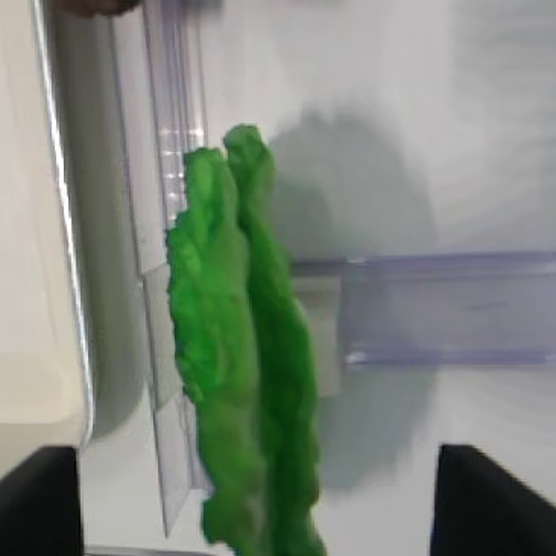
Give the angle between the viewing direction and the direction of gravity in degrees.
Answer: 16°
